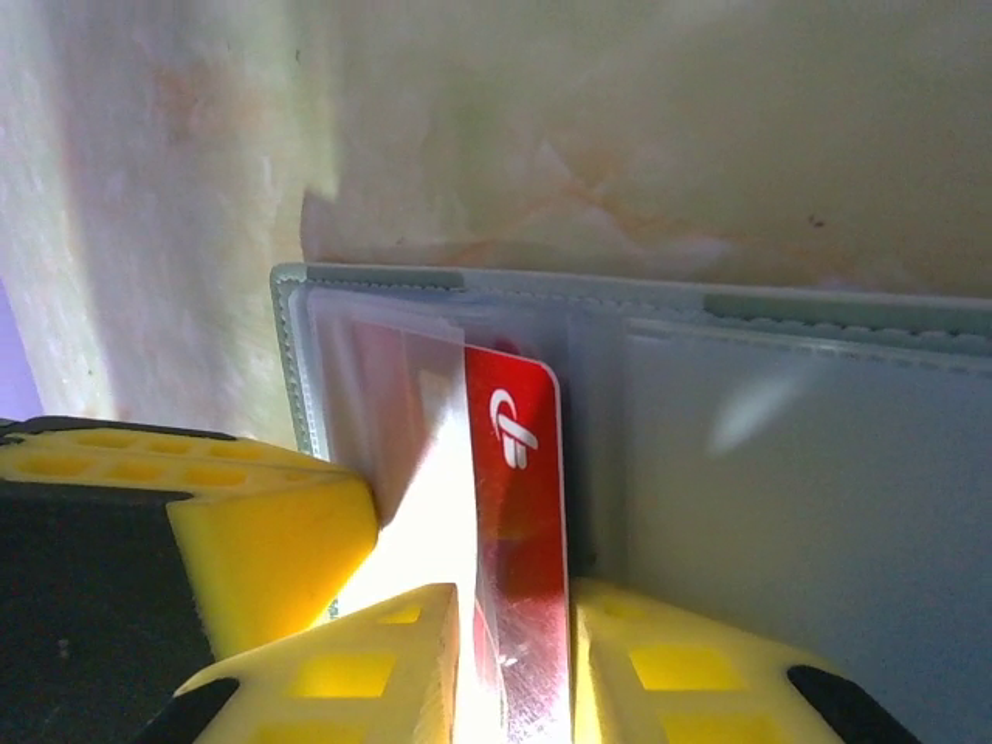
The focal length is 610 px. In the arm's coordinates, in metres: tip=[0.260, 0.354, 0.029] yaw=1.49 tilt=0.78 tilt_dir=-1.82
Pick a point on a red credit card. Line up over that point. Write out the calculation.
Red credit card: at (527, 482)
Going straight down, the gripper lands at: (522, 601)
Error right in the picture: about 0.001 m
Error up in the picture: about 0.021 m
Picture right, in the arm's axes = (cos(yaw), sin(yaw)) = (cos(1.49), sin(1.49)) = (0.081, 0.997)
Picture up, in the arm's axes = (-sin(yaw), cos(yaw)) = (-0.997, 0.081)
Move = error right * picture right + error up * picture up = 0.001 * (0.081, 0.997) + 0.021 * (-0.997, 0.081) = (-0.021, 0.003) m
New position = tip + move = (0.260, 0.354) + (-0.021, 0.003) = (0.239, 0.357) m
Length of the move = sqrt((-0.021)^2 + 0.003^2) = 0.021 m
Already lined up (within 0.02 m)? 0.021 >= 0.02, so no
